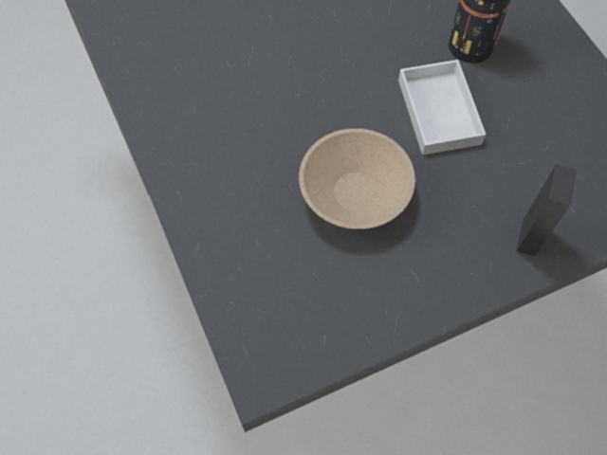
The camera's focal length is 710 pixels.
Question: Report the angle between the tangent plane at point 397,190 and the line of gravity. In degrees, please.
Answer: About 46°.

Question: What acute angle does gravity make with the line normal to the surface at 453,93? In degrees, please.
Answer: About 0°.

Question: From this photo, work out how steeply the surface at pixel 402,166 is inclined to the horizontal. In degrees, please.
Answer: About 49°.

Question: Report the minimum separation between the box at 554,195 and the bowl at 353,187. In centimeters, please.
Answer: About 11.3 centimetres.

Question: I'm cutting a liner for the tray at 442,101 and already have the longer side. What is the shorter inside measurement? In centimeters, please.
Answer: About 6.1 centimetres.

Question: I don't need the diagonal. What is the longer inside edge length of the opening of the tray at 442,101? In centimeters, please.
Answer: About 9.6 centimetres.

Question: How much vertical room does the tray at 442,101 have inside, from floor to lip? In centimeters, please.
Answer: About 1.7 centimetres.

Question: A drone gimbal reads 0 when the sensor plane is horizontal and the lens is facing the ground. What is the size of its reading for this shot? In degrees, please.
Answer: About 26°.

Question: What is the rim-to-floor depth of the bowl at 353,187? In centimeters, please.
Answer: About 3.0 centimetres.

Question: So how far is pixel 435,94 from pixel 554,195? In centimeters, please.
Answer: About 22.5 centimetres.

